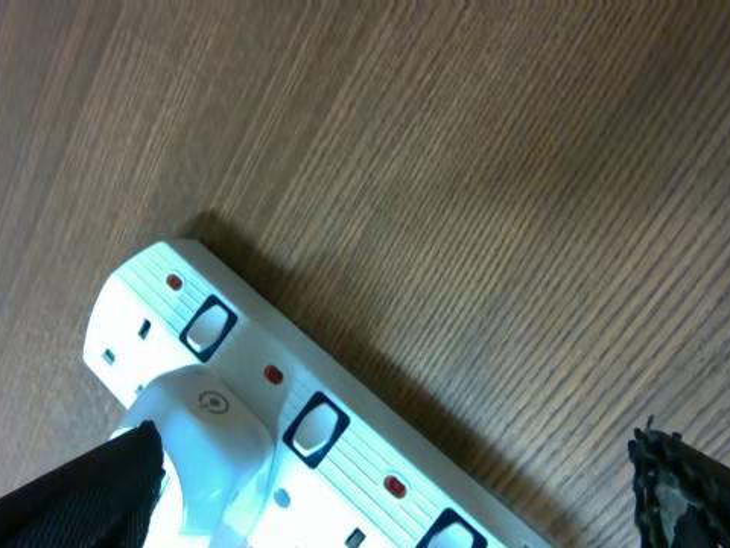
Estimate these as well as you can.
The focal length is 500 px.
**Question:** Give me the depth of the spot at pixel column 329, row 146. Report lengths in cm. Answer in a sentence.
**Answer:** Seen from the camera, the spot at pixel column 329, row 146 lies at a depth of 17.9 cm.

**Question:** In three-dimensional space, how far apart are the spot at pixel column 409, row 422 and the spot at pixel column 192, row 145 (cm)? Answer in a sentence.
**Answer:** The direct distance between the spot at pixel column 409, row 422 and the spot at pixel column 192, row 145 works out to 14.2 cm.

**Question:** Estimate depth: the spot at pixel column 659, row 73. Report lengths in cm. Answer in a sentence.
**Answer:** The camera sees the spot at pixel column 659, row 73 at a depth of 12.7 cm.

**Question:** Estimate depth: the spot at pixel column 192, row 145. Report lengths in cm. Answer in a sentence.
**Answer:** The distance from the camera to the spot at pixel column 192, row 145 is 21.0 cm.

